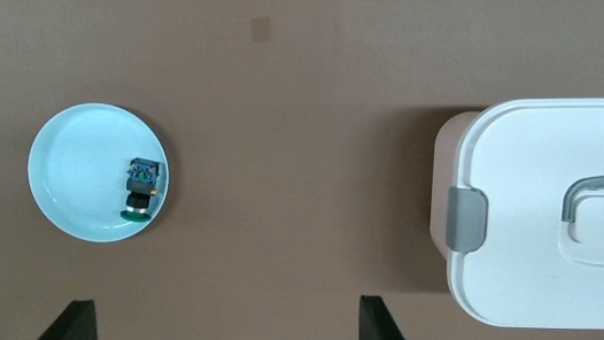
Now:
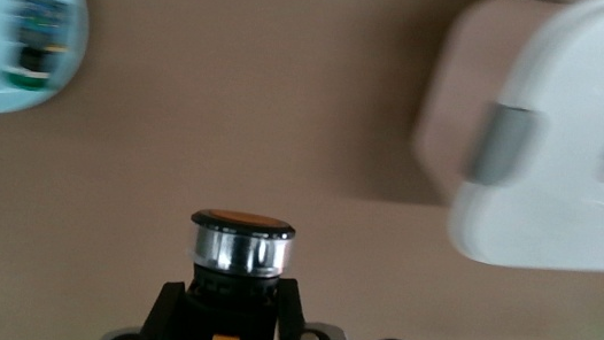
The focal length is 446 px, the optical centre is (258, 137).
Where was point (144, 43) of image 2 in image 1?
[210, 181]
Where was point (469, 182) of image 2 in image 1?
[454, 250]
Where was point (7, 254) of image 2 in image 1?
out of view
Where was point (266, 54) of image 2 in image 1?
[297, 178]
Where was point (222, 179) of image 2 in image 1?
[278, 281]
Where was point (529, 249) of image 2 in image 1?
[528, 307]
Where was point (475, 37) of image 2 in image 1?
[443, 144]
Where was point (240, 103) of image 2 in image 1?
[283, 217]
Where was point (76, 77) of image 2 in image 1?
[166, 211]
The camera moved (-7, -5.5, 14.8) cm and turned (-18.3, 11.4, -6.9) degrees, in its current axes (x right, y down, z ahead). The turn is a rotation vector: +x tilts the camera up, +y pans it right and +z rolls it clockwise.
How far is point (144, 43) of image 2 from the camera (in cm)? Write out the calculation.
In image 1: (210, 181)
Lens distortion: small
Without the rotation = (210, 181) rotated by (18.3, -11.4, 6.9) degrees = (118, 23)
Parallax in x = 118 - 144 = -26 px
Pixels from centre = 118 - 258 = -140 px
Depth = (focal length * move right - pixels from centre * move ahead) / parallax = (446 * (-7) - (-140) * 14.8) / (-26) = (-3122 - (-2072)) / (-26) = -1050 / (-26) = 40.4 cm
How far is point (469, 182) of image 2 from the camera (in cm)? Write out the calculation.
In image 1: (454, 250)
Lens distortion: small
Without the rotation = (454, 250) rotated by (18.3, -11.4, 6.9) degrees = (345, 118)
Parallax in x = 345 - 469 = -124 px
Pixels from centre = 345 - 258 = 87 px
Depth = (focal length * move right - pixels from centre * move ahead) / parallax = (446 * (-7) - 87 * 14.8) / (-124) = (-3122 - 1287.6) / (-124) = -4409.6 / (-124) = 35.6 cm
